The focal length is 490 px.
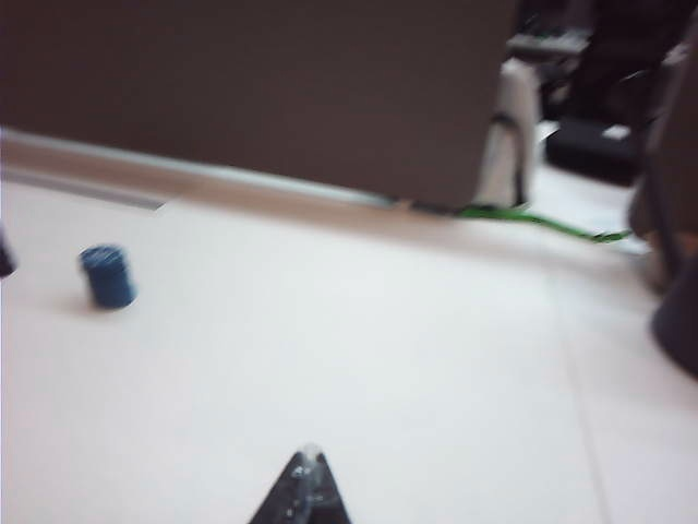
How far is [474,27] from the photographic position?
0.607m

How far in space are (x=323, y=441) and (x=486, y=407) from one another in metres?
0.145

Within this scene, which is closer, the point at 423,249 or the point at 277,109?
the point at 423,249

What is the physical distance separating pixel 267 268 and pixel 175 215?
0.179m

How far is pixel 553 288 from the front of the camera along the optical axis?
0.607 m

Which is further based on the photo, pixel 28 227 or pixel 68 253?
pixel 28 227

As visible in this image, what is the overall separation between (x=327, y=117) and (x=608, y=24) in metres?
2.862

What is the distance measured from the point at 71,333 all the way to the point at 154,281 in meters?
0.102

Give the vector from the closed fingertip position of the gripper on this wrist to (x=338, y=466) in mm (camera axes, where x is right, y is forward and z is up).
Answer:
(-3, 263, -111)

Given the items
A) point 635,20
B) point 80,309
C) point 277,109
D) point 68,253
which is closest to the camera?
point 80,309

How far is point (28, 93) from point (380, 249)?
24.01 inches

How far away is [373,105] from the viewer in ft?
2.224

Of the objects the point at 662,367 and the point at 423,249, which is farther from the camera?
the point at 423,249

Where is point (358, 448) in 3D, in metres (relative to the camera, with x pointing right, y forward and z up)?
(0.002, 0.373, -0.141)

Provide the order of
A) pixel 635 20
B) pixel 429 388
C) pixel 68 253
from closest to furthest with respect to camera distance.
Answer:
pixel 429 388 → pixel 68 253 → pixel 635 20

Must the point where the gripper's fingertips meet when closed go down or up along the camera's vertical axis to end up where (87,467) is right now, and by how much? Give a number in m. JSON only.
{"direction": "down", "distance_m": 0.103}

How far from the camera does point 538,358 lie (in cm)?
48.9

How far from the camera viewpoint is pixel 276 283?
551 mm

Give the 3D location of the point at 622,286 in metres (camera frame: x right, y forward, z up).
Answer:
(0.338, 0.631, -0.033)

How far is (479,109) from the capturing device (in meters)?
0.654

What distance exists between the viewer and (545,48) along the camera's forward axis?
385.0 centimetres

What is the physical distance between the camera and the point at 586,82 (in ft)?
10.026

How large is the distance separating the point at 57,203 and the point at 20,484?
442mm

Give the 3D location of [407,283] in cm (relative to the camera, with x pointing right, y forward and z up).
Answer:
(6.1, 58.0, -2.7)

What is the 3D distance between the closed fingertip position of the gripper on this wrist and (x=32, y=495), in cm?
31.4

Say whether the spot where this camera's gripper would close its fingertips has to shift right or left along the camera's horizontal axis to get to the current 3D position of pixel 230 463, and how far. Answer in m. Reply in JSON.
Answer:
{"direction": "left", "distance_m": 0.079}

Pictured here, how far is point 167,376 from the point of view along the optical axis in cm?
41.6
